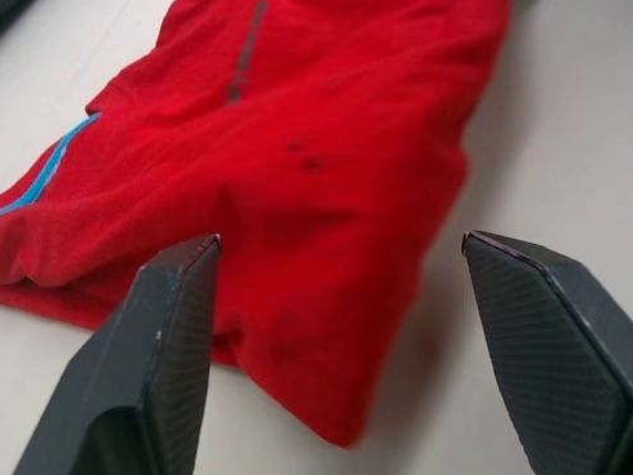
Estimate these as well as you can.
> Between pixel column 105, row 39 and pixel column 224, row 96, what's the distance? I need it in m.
Roughly 0.210 meters
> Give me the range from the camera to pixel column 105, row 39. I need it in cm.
Roughly 36.9 centimeters
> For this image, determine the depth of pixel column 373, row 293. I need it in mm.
Roughly 110 millimeters
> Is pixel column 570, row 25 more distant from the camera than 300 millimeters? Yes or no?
No
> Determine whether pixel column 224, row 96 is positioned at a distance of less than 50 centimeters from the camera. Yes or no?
Yes
